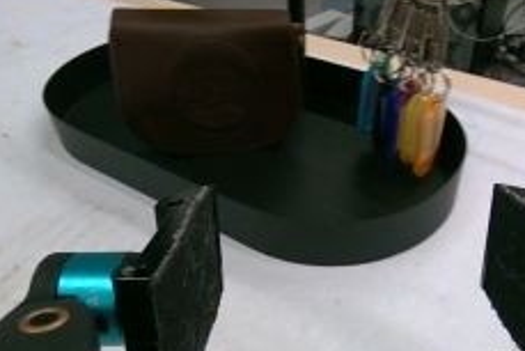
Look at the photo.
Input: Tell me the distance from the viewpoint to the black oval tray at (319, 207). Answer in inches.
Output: Around 11.2 in.
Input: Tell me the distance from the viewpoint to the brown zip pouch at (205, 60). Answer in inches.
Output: Around 11.1 in.
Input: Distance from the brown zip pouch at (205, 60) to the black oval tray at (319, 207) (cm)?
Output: Around 10.6 cm.
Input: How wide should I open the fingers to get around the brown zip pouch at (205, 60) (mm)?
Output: Around 106 mm.
